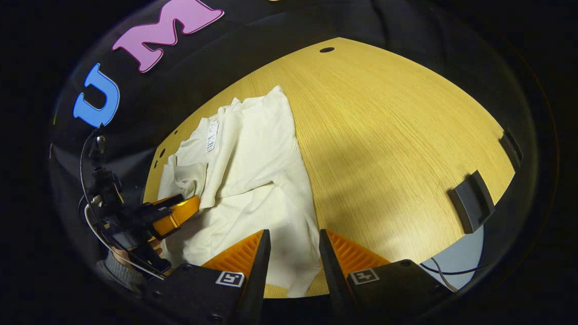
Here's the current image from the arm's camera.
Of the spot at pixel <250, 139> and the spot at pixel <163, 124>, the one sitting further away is the spot at pixel <163, 124>.
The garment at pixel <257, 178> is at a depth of 25 cm.
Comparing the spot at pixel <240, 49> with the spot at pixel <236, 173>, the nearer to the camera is the spot at pixel <236, 173>.
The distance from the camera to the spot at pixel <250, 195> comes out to 25 cm.
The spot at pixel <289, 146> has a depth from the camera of 26 cm.
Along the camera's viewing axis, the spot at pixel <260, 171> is 26 cm out.
